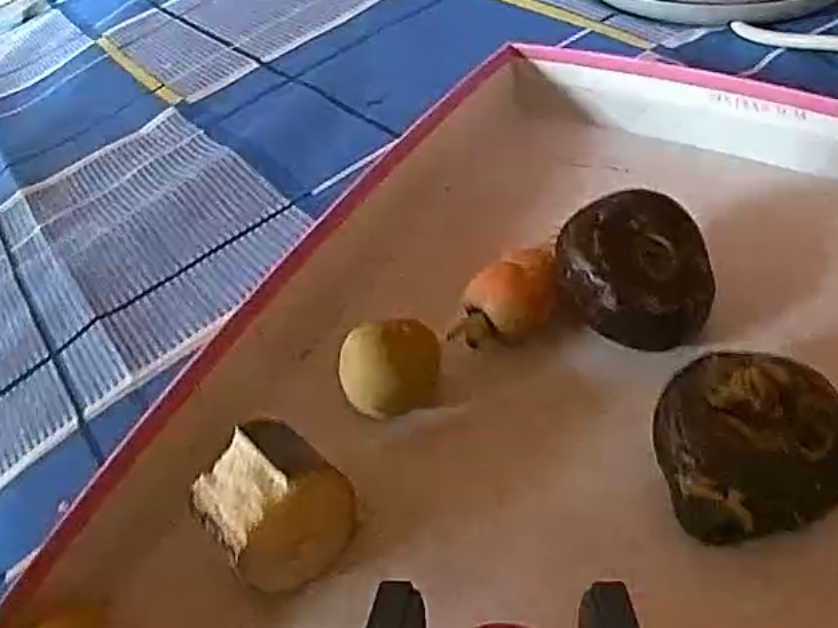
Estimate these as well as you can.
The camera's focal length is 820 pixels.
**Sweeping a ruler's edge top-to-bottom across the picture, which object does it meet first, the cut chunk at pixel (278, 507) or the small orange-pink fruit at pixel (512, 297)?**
the small orange-pink fruit

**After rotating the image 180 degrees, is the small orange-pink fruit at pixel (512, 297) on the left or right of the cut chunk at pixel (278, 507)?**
left

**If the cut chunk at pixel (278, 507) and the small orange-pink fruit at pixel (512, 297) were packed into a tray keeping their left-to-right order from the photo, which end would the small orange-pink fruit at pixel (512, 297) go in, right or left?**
right

